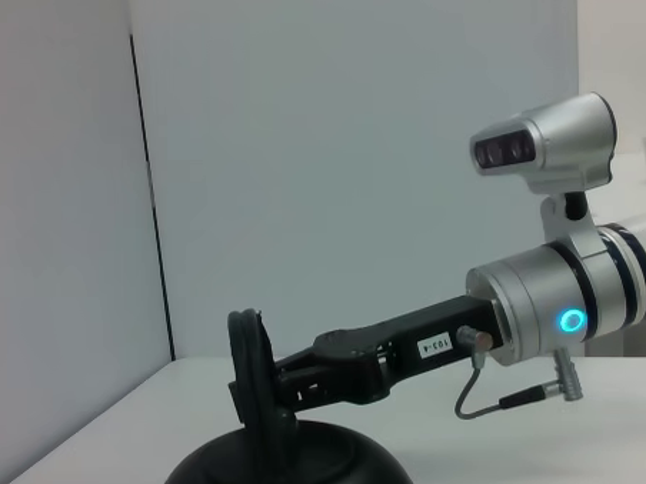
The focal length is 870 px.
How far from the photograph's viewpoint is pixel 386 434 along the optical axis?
2.118ft

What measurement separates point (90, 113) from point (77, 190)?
7.5cm

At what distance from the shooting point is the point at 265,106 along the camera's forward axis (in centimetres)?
82.4

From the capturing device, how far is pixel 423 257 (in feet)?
2.67

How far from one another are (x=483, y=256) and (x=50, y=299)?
38.1 centimetres

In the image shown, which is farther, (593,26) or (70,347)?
(593,26)

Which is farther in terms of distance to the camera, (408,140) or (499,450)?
(408,140)

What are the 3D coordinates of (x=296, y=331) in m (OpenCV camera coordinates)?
(-0.026, 0.090, 0.861)

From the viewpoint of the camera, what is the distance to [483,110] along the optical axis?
77.3cm

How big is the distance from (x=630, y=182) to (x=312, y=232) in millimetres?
1519

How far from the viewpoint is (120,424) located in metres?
0.72

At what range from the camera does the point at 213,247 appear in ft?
2.84

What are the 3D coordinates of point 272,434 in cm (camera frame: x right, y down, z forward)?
(-2.3, 8.7, 38.7)

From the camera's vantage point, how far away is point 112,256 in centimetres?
78.8

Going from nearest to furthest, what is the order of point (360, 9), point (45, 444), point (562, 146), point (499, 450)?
point (562, 146) → point (499, 450) → point (45, 444) → point (360, 9)

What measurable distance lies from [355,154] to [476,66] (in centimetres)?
13.1

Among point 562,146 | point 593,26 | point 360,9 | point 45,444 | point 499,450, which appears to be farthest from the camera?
point 593,26

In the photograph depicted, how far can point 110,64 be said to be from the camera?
80.4 cm

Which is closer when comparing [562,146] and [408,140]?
[562,146]

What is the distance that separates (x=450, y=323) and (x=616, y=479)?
17.7 cm

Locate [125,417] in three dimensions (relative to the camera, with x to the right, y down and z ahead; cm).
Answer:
(-17.0, 15.1, 73.4)

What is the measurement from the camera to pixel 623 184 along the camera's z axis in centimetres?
214.4

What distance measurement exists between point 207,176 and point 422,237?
21.7 cm
